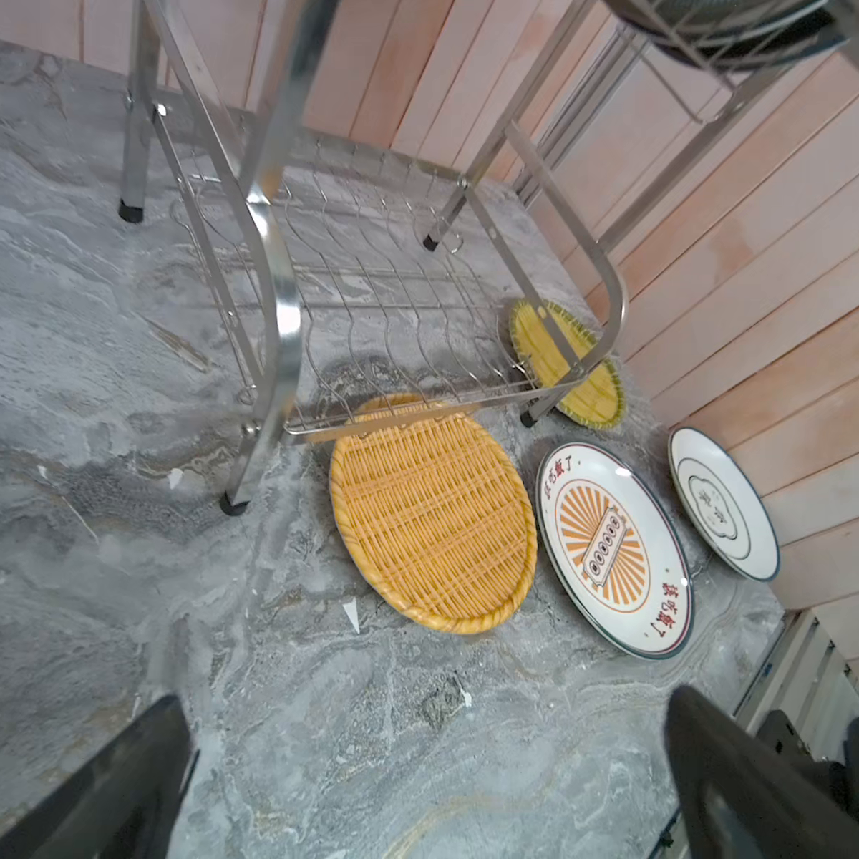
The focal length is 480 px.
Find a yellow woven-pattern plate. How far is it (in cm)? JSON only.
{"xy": [427, 493], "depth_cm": 36.9}
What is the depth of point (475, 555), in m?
0.362
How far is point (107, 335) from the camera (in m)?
0.306
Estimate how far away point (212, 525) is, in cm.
28.3
